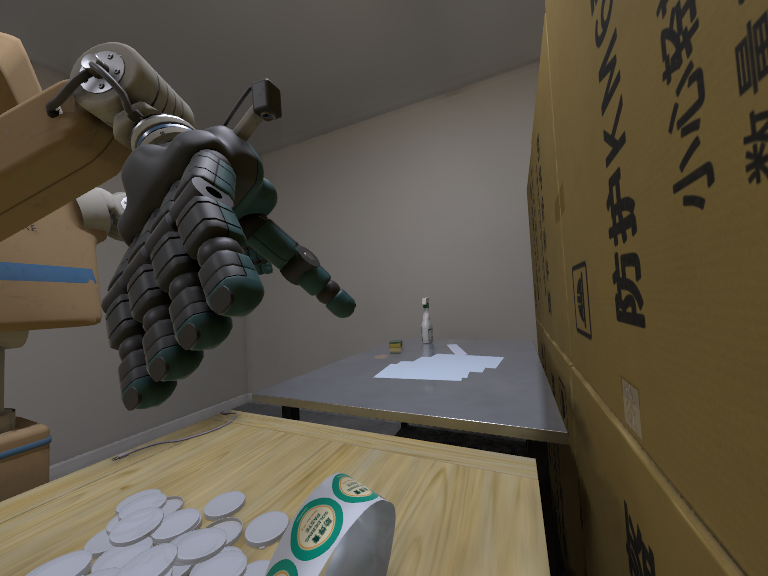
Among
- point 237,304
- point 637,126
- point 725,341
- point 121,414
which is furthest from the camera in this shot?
point 121,414

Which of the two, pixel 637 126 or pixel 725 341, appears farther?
pixel 637 126

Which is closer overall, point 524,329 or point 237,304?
point 237,304

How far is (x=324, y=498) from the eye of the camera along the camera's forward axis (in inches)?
10.72

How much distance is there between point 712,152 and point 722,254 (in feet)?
0.20

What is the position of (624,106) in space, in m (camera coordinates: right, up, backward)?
(0.237, 0.179, -0.285)

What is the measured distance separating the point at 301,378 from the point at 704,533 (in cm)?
99.7

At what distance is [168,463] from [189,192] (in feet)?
2.10

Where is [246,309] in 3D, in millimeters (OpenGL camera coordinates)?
(-67, -10, -141)

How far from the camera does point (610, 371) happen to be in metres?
0.39

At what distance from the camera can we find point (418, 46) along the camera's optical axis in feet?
6.25

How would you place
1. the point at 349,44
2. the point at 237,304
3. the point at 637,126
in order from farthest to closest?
the point at 349,44 > the point at 637,126 > the point at 237,304

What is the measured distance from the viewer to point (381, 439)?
24.26 inches

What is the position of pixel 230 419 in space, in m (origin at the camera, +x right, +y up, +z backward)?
(-0.406, -0.348, -0.767)

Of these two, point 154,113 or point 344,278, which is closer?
point 154,113

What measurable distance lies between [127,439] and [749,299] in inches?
124.57

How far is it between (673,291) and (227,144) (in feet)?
1.20

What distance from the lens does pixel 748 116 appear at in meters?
0.14

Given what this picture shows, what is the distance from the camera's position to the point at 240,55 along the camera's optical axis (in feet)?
6.26

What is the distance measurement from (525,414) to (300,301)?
2.56 metres

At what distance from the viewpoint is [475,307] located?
222.2cm

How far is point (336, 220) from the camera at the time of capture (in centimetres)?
276.1

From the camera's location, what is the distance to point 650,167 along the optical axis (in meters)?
0.24
